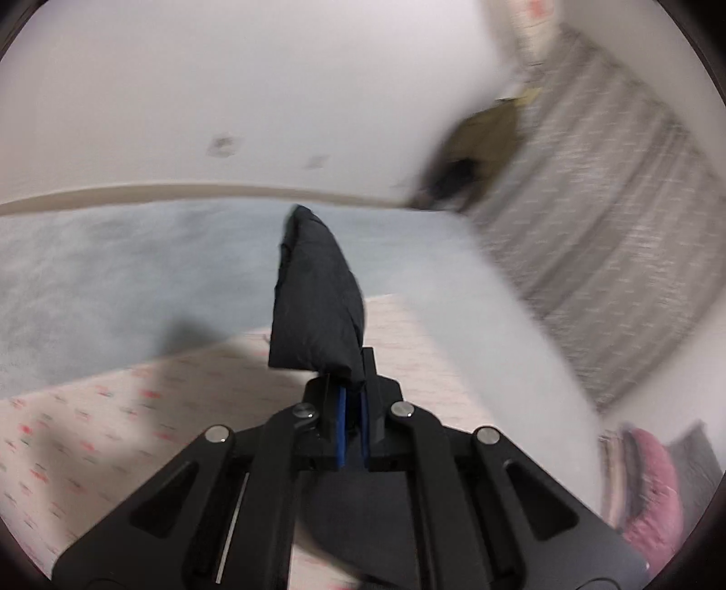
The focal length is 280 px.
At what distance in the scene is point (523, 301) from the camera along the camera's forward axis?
2.141 meters

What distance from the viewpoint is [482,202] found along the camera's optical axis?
2208mm

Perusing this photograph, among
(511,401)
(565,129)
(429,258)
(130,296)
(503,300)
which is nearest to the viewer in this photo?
(130,296)

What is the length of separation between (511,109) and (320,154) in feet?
5.601

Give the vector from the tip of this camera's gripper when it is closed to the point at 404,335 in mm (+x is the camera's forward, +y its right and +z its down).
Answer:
(363, 94, 56)

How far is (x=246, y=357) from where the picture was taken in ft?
0.950

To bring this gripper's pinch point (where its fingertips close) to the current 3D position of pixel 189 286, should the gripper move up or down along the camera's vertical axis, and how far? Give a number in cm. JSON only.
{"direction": "up", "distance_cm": 3.4}

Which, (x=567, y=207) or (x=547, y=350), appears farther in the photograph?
(x=567, y=207)

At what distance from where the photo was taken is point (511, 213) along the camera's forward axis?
2066mm

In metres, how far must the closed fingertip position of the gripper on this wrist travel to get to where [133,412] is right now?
0.218

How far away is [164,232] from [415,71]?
1.471 m

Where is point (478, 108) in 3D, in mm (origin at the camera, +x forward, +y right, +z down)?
(1728, 1008, -1416)

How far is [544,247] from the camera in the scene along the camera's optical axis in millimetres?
1945

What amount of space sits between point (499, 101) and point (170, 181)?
243.6 centimetres

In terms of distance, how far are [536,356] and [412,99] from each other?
145.4 centimetres

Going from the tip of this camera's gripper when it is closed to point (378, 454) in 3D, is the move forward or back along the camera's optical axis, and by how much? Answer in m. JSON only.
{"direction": "back", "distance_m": 0.066}

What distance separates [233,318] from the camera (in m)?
0.313

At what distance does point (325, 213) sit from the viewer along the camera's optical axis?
2.081ft

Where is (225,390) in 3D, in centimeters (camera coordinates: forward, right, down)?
(24.9, -12.9, 10.7)

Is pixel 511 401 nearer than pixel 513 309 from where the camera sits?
Yes

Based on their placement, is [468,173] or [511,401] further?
[468,173]

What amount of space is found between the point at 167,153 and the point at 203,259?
2.479ft

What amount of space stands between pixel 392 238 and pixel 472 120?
1.694 meters

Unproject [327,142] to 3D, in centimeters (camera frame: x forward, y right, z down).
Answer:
(124.6, -12.1, -70.7)

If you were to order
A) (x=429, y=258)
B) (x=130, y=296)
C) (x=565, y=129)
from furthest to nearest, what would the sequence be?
1. (x=565, y=129)
2. (x=429, y=258)
3. (x=130, y=296)

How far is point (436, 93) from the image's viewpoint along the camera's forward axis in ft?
4.457

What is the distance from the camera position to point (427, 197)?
2219mm
